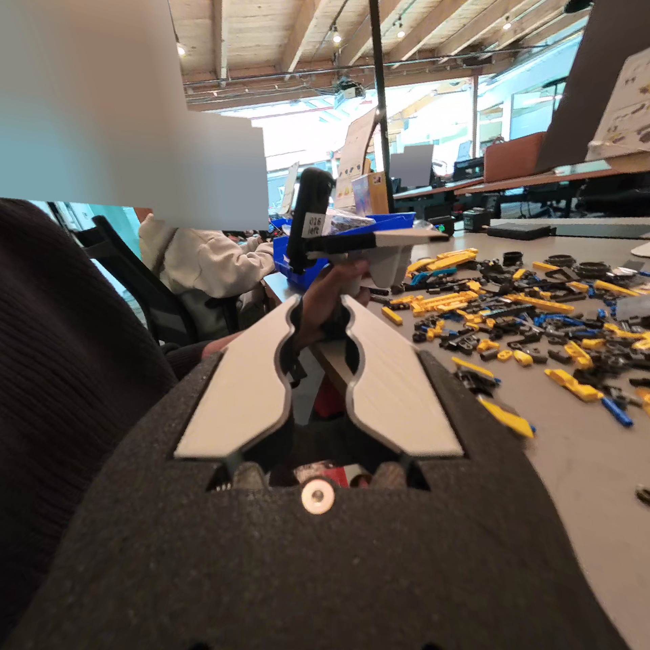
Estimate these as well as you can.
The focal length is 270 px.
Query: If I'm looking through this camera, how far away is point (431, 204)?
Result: I'd say 266.1 cm.
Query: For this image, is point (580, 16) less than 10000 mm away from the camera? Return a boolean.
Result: True
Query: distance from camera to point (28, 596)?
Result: Roughly 12.2 cm.
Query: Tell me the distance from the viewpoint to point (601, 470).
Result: Looks like 15.5 cm.
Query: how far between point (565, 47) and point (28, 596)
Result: I get 827.2 cm.
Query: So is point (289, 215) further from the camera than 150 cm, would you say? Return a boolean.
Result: True
